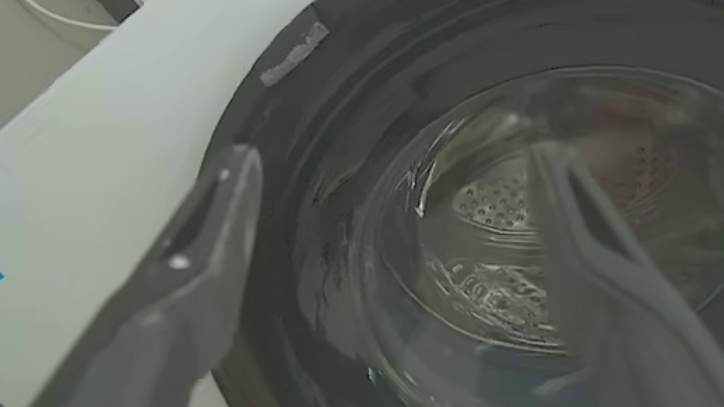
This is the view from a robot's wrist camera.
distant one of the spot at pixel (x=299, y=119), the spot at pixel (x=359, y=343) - The spot at pixel (x=359, y=343).
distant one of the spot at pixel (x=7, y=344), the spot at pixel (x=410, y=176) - The spot at pixel (x=7, y=344).
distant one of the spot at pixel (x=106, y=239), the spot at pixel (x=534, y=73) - The spot at pixel (x=106, y=239).
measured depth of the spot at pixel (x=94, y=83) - 427 millimeters.
